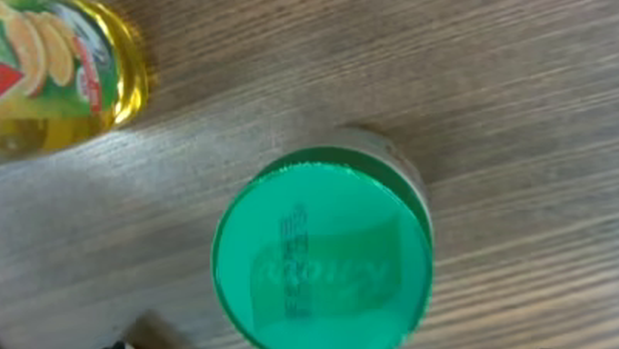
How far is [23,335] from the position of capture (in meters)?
0.28

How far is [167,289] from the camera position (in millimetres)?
253

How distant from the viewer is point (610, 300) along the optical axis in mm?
213

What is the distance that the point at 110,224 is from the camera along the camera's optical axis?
25.2 cm

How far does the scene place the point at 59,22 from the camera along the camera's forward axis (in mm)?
179

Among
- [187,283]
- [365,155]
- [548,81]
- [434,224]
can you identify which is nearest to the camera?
[365,155]

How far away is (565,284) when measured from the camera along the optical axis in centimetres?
21.5

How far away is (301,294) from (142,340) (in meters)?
0.15

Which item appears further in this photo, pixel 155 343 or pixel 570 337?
pixel 155 343

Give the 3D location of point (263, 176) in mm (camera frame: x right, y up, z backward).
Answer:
(-13, -1, -142)

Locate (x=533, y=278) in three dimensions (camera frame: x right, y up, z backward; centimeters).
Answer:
(10.0, -4.6, -21.7)

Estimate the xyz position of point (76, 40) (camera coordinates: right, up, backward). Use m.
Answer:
(-0.083, 0.048, -0.183)

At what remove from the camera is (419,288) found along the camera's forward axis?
13.9 centimetres

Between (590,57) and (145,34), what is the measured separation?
188mm

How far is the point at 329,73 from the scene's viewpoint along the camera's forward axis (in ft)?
0.71

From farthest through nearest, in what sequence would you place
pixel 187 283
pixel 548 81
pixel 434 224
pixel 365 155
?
pixel 187 283, pixel 434 224, pixel 548 81, pixel 365 155

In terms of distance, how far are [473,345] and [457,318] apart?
0.01 m

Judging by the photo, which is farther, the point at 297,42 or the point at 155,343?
the point at 155,343

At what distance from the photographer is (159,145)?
0.24 metres

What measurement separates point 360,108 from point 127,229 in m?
0.13

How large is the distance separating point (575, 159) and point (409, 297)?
4.39 inches

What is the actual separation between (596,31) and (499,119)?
0.05 meters

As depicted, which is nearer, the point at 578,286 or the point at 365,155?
the point at 365,155
